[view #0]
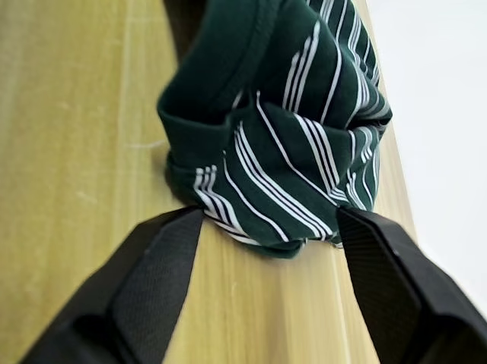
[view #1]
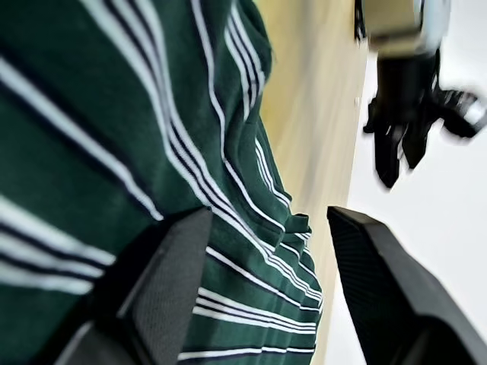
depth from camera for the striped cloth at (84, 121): 6.4cm
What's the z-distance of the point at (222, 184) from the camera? 12.7cm
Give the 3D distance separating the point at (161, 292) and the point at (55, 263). 3.0cm
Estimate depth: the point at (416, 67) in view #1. 21.9cm
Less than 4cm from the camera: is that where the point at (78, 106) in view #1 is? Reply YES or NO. NO
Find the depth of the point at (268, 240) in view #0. 13.5cm
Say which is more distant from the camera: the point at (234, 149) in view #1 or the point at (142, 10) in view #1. the point at (234, 149) in view #1
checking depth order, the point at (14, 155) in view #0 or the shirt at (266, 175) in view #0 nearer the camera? the point at (14, 155) in view #0
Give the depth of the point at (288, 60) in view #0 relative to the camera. 11.9cm
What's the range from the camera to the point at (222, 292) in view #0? 13.2cm
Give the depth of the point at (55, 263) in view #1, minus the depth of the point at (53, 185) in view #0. -2.6cm
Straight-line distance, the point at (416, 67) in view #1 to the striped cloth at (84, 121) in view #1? 27.8cm
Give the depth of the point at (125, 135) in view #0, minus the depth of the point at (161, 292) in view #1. 4.2cm
